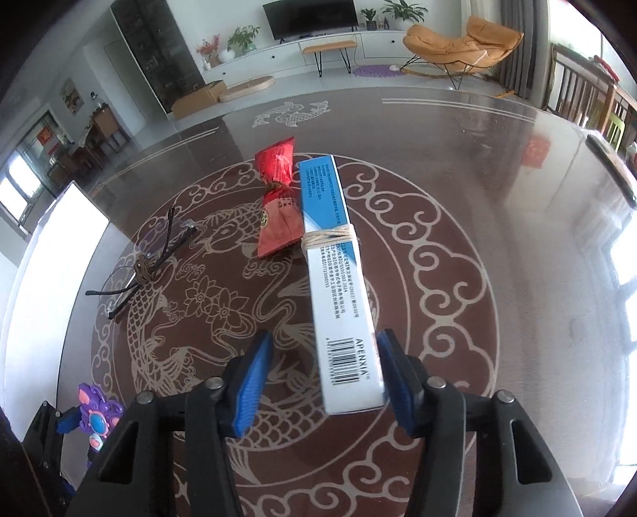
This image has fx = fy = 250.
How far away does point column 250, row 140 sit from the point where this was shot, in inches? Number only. 10.5
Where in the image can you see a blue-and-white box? column 339, row 278
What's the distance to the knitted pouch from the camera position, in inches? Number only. no knitted pouch in view
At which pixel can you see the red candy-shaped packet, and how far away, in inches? column 279, row 211, 6.0 inches
